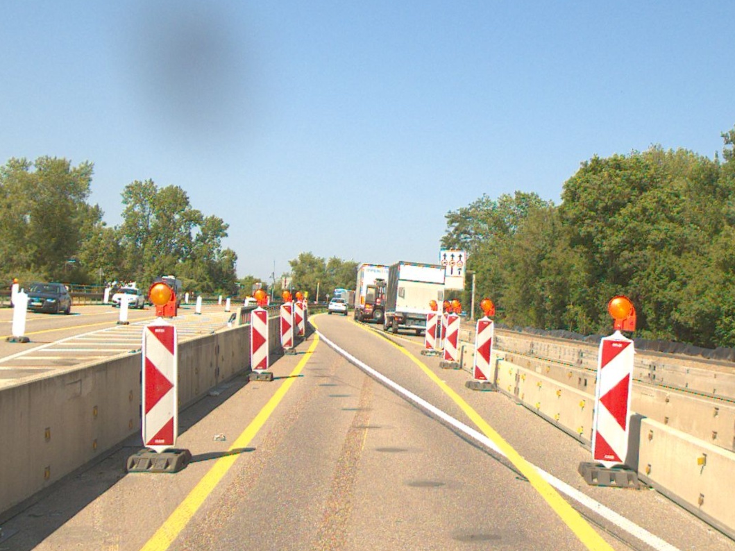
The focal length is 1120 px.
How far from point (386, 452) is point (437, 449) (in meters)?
0.51

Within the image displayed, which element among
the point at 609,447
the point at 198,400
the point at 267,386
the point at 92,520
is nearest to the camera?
the point at 92,520

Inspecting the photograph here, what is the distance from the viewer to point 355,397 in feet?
53.8

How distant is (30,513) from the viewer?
7900 millimetres

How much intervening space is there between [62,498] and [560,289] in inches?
2732

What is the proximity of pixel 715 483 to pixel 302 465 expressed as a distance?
3596mm

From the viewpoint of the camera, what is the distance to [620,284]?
63994 mm

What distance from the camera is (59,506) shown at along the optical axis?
811 cm

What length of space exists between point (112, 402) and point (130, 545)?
3.68 m

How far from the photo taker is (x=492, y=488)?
8.87 metres

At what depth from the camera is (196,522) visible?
24.6 feet

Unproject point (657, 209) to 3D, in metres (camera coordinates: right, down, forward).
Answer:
(16.29, -3.56, 62.56)

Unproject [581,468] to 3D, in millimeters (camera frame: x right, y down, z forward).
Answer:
(1936, 1653, 10033)

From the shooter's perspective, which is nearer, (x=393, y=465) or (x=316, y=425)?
(x=393, y=465)

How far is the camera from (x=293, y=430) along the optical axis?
12520 millimetres

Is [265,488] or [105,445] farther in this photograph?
[105,445]

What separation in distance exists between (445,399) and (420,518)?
8977mm

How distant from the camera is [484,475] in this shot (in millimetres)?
9452

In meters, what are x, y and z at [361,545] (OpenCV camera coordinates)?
(-0.04, 1.55, 6.75)

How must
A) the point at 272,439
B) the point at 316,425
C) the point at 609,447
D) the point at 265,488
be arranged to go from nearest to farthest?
1. the point at 265,488
2. the point at 609,447
3. the point at 272,439
4. the point at 316,425

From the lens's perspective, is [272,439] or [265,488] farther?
[272,439]

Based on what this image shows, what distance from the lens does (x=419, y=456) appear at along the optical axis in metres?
10.4

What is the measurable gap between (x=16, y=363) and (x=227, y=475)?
13498 millimetres
